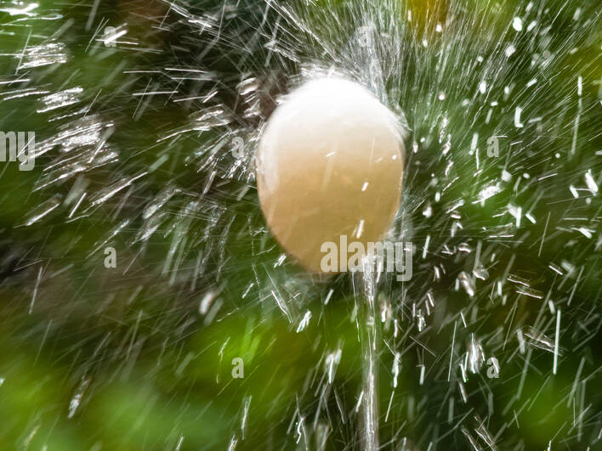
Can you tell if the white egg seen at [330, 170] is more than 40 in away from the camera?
No
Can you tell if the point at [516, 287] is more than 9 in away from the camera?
Yes
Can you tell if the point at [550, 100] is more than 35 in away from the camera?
No
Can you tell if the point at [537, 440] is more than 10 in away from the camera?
Yes
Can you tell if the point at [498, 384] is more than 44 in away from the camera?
No
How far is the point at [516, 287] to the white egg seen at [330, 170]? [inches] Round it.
~3 in
